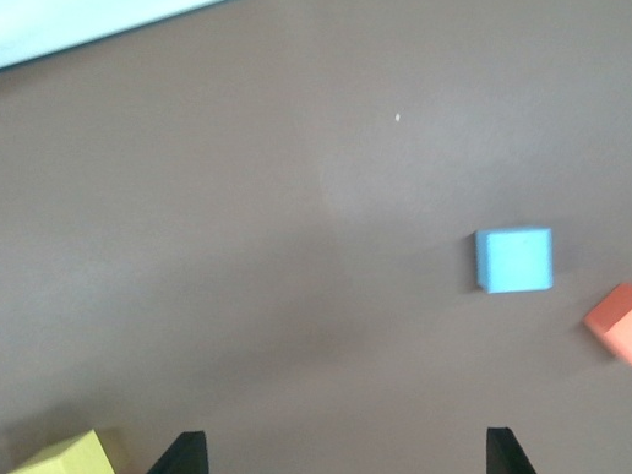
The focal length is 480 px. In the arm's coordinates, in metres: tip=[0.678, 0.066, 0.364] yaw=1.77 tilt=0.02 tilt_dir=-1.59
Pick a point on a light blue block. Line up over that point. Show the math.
Light blue block: at (513, 256)
Where the gripper would land: (373, 282)
Offset right in the image ≈ 0.140 m
Offset up in the image ≈ 0.034 m
Image right, in the arm's axes = (cos(yaw), sin(yaw)) = (cos(1.77), sin(1.77)) = (-0.198, 0.980)
Image up, in the arm's axes = (-sin(yaw), cos(yaw)) = (-0.980, -0.198)
Move = offset right × image right + offset up × image up = 0.140 × (-0.198, 0.980) + 0.034 × (-0.980, -0.198) = (-0.061, 0.130) m
Target = tip + move = (0.678, 0.066) + (-0.061, 0.130) = (0.617, 0.196) m
Distance to move = √((-0.061)² + 0.130²) = 0.144 m
Lined up already (within 0.02 m)? 0.144 ≥ 0.02, so no
